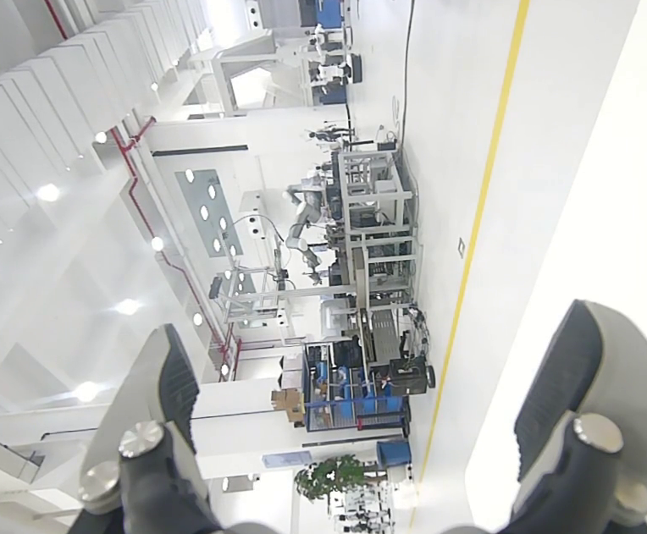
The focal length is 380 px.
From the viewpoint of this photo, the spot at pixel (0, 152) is 124.0 inches away.
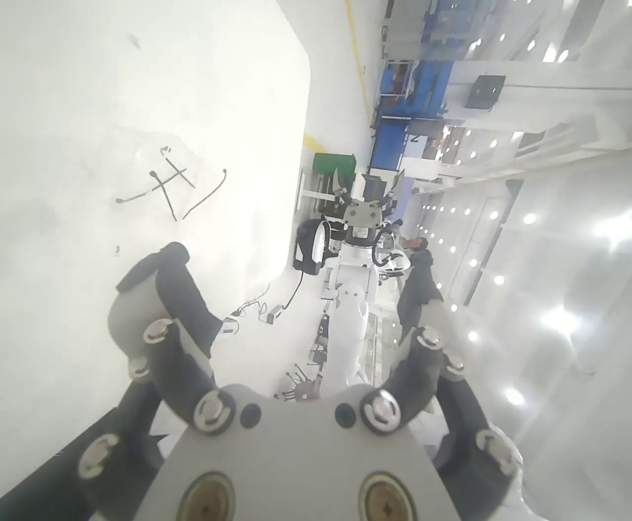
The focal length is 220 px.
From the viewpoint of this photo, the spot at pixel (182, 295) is 3.9 inches away.
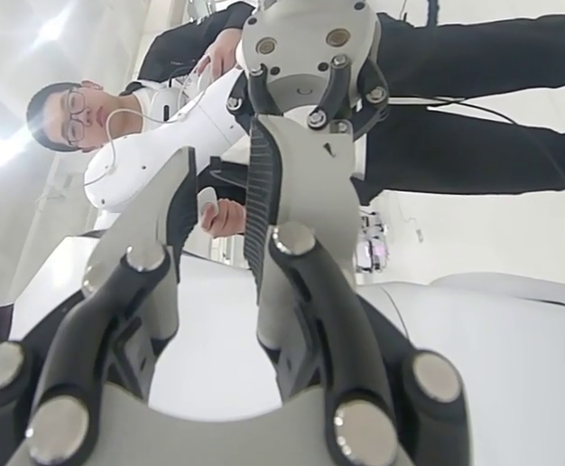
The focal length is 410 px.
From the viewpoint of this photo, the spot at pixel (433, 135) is 35.0 inches away.
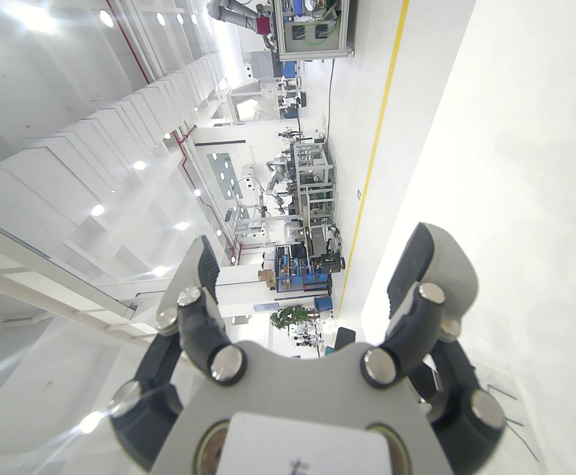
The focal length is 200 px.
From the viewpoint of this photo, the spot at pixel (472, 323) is 10.7 inches away.
